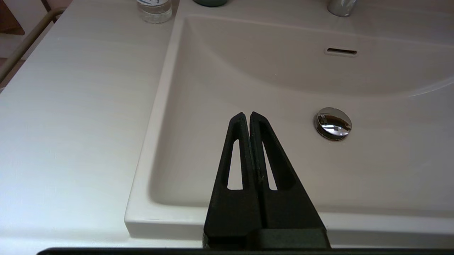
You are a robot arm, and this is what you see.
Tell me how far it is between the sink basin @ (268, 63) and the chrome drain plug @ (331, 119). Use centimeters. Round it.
about 16 centimeters

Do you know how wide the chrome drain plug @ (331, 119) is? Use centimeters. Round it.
about 7 centimeters

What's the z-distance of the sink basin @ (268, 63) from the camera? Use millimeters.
about 443 millimeters

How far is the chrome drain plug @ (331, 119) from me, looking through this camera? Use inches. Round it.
about 17 inches

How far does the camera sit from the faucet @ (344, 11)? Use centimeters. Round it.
about 43 centimeters

